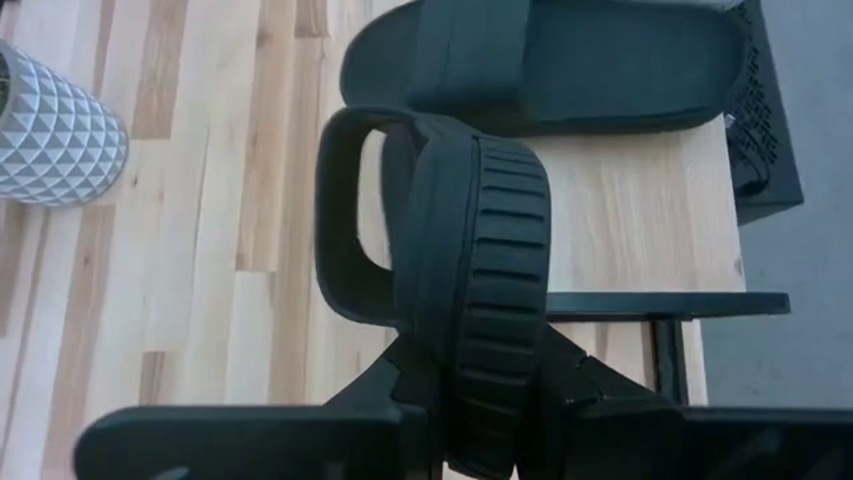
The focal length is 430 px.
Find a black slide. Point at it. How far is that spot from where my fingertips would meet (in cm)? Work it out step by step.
Where the fingertips would meet: pixel (469, 316), depth ≈ 10.9 cm
Black slide: pixel (531, 67), depth ≈ 24.9 cm
Forward = object depth − fingertip depth = 24.9 − 10.9 = 14.0 cm
Right of the fingertips ≈ 4.9 cm
Down from the fingertips ≈ -12.0 cm
Straight-line distance = √(forward² + right² + down²) = √(14.0² + 4.9² + (-12.0)²) = 19.1 cm
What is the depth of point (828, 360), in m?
1.165
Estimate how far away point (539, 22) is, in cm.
25.6
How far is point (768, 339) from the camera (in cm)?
118.7
